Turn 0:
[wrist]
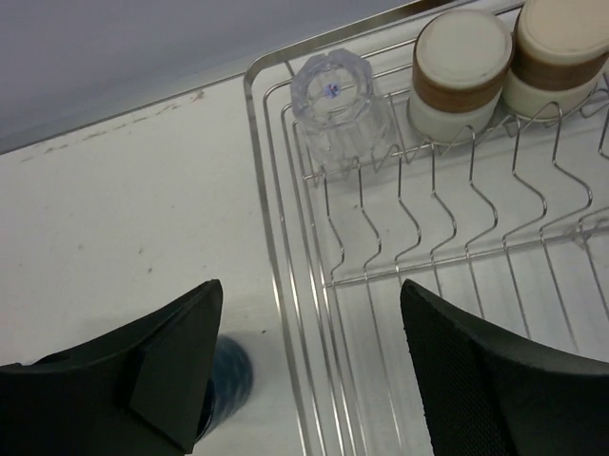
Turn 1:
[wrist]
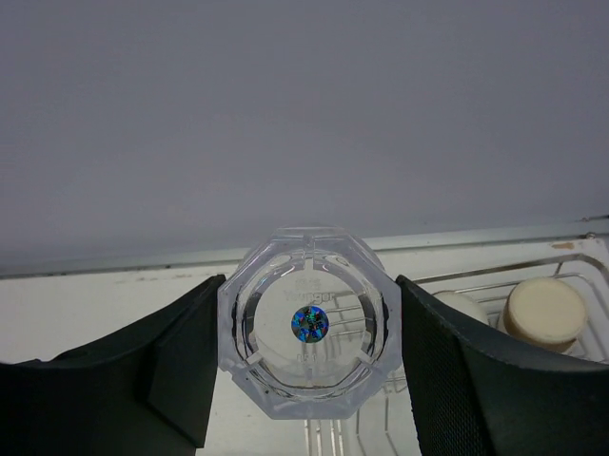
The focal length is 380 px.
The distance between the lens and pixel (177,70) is 326 mm.
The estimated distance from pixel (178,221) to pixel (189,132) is 182 mm.
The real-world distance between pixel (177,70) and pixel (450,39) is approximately 229 mm.
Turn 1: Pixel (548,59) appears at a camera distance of 300 mm.
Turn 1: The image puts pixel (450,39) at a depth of 291 mm.
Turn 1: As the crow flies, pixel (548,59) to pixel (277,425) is 468 mm.
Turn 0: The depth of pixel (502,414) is 69 mm.
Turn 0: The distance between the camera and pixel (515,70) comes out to 281 mm.
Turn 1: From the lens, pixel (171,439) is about 88 mm away.
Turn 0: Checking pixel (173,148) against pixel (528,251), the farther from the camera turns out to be pixel (173,148).
